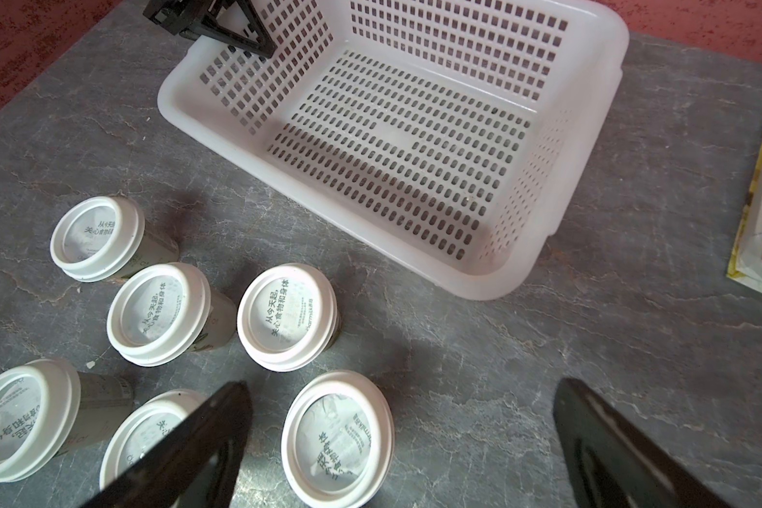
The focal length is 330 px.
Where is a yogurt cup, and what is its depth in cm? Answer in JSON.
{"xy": [45, 409], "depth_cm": 22.4}
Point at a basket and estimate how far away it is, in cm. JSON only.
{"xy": [420, 114], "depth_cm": 37.8}
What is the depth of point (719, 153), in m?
0.33
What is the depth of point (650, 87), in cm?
36.4
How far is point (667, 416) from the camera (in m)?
0.25
